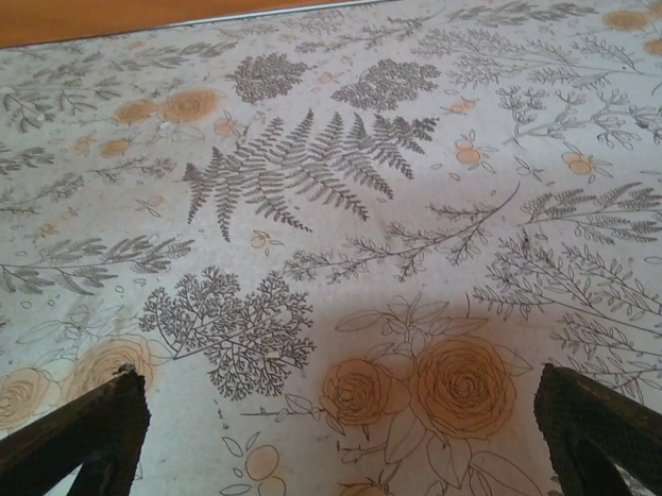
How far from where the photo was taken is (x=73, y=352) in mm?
186

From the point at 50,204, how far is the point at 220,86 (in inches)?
5.44

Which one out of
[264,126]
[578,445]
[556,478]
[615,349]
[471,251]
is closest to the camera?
[578,445]

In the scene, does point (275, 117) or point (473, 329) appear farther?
point (275, 117)

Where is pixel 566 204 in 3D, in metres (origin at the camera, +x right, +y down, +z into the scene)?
(0.118, -0.022, 0.205)

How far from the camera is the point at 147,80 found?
31.8 centimetres

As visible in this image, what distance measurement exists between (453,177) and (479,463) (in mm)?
140

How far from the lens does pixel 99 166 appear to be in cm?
26.3

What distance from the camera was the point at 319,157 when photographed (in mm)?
245

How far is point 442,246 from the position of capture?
0.20m

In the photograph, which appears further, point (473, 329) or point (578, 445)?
point (473, 329)

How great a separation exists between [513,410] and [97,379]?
0.17 m

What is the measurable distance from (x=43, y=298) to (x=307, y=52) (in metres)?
0.24

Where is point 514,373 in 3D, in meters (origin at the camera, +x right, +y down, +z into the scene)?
(0.072, 0.049, 0.159)

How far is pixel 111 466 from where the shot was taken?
0.271 feet

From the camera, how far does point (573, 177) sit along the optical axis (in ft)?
0.70

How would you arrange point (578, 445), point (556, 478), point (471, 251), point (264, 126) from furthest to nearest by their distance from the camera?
point (264, 126), point (471, 251), point (556, 478), point (578, 445)

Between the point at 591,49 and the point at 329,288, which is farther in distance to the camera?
the point at 591,49

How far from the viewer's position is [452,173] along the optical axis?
0.23 meters

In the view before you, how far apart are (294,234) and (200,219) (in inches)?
2.16

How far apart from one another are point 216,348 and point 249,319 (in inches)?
0.74

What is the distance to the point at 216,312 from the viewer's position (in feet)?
0.62

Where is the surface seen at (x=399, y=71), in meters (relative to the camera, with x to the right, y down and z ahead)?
(0.048, -0.123, 0.289)
